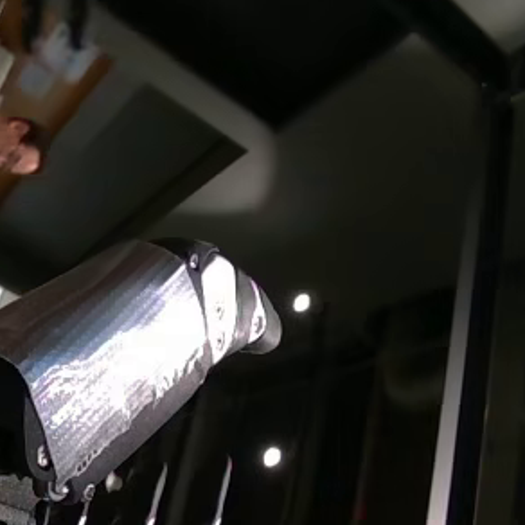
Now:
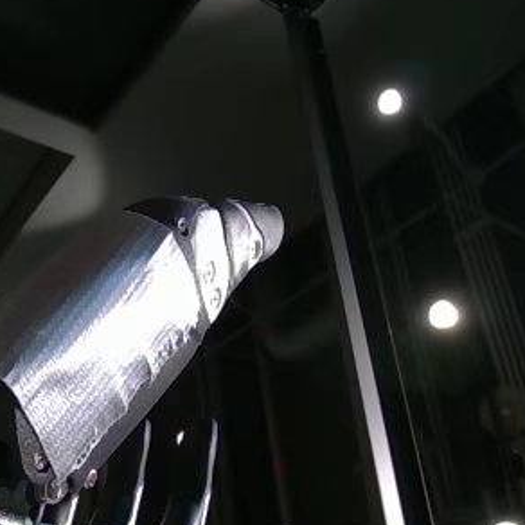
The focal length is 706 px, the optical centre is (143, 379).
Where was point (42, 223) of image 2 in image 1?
[194, 207]
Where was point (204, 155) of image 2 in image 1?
[377, 182]
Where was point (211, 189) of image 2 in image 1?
[369, 220]
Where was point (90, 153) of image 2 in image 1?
[264, 152]
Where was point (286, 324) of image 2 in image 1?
[411, 374]
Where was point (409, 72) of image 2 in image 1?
out of view
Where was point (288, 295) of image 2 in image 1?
[422, 346]
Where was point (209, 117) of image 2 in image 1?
[394, 146]
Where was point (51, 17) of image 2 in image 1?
[264, 9]
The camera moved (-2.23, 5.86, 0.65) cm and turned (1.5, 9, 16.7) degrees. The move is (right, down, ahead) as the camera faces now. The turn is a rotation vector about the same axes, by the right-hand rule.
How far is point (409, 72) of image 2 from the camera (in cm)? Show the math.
In image 1: out of view, so can't triangulate
Estimated depth ≈ 348.4 cm
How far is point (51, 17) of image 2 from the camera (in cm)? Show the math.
In image 1: (264, 9)
Lens distortion: small
Corrected for the turn = (264, 9) rotated by (-1.5, -9, -16.7) degrees = (46, 30)
Disparity in y = 30 − 17 = 13 px
Pixels from centre = 30 − 379 = -349 px
Depth = (focal length × move down − pixels from centre × move ahead) ÷ disparity = (706 × 5.86 − (-349) × 0.65) ÷ 13 = (4137.16 − (-226.85)) ÷ 13 = 4364.01 ÷ 13 = 335.7 cm
